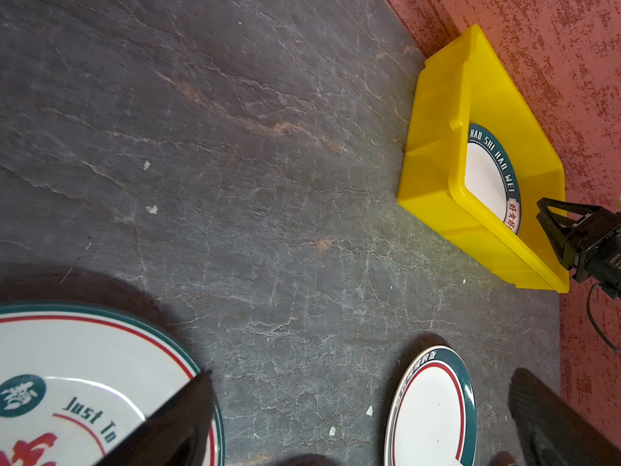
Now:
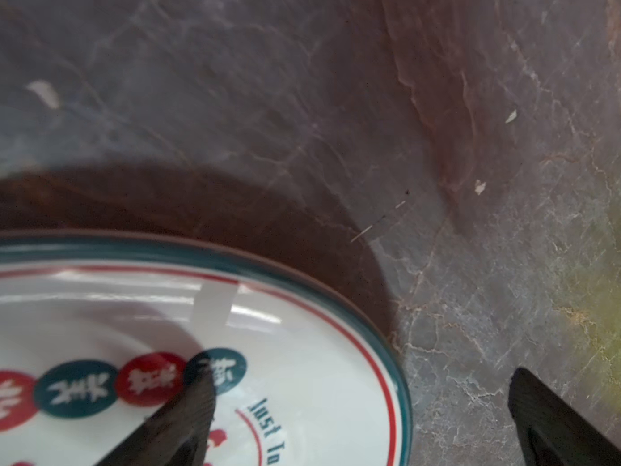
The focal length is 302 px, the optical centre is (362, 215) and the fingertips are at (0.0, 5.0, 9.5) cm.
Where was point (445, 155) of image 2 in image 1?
[106, 205]
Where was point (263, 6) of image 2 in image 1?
out of view
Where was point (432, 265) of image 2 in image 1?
[148, 268]
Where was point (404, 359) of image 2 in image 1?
[173, 334]
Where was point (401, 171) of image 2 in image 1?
[75, 228]
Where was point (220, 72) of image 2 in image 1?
out of view
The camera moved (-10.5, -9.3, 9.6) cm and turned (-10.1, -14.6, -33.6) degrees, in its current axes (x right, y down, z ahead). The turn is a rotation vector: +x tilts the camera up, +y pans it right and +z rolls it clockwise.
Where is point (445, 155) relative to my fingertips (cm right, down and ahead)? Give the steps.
In image 1: (106, 205)
Lens distortion: small
With the camera's turn undone = (106, 205) rotated by (10.1, 14.6, 33.6) degrees = (259, 51)
Disparity in x = 259 − 445 = -186 px
Pixels from centre = 259 − 362 = -103 px
Depth = (focal length × move right − pixels from centre × move ahead) / disparity = (302 × (-10.5) − (-103) × 9.6) / (-186) = (-3171 − (-988.8)) / (-186) = -2182.2 / (-186) = 11.7 cm
Right of the camera = (x − centre x) × depth / focal length = (445 − 362) × 11.7 / 302 = 3.2 cm
Down from the camera = (y − centre y) × depth / focal length = (155 − 215) × 11.7 / 302 = -2.3 cm
Offset = (right, down, depth) − fingertips = (3.2, -2.3, 11.7) − (0.0, 5.0, 9.5) = (3.2, -7.3, 2.2) cm
Would the fingertips close on that exact spot? no
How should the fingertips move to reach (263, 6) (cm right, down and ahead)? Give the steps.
In image 1: out of view, so can't triangulate
Depth ≈ 7.7 cm
Right of the camera ≈ -2.5 cm
Down from the camera ≈ -5.0 cm
Offset = (right, down, depth) − fingertips = (-2.5, -5.0, 7.7) − (0.0, 5.0, 9.5) = (-2.5, -10.0, -1.8) cm
Would the fingertips close on that exact spot? no
